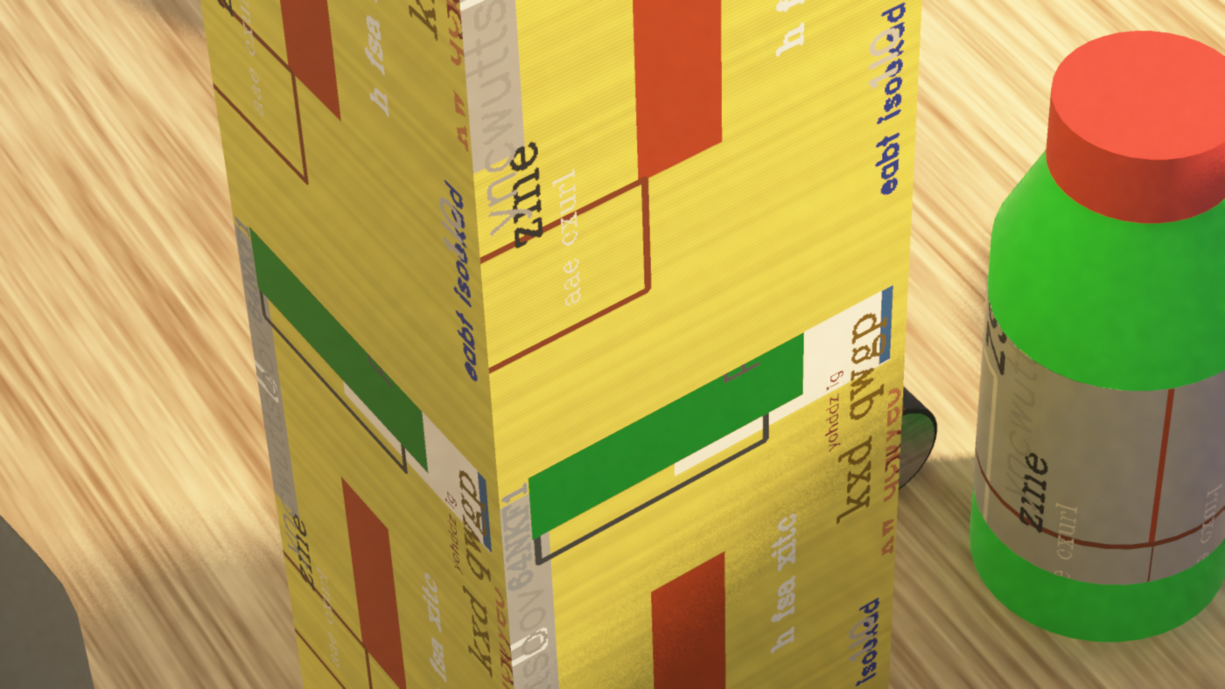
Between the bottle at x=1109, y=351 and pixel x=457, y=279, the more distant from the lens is the bottle at x=1109, y=351.
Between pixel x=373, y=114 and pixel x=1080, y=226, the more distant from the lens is pixel x=1080, y=226.
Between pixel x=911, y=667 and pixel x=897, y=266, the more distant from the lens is pixel x=911, y=667.
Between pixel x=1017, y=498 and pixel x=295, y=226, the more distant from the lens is pixel x=1017, y=498.
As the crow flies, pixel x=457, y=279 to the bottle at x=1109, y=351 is 14.7 cm.
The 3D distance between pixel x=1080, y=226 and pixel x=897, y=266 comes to 7.2 cm.
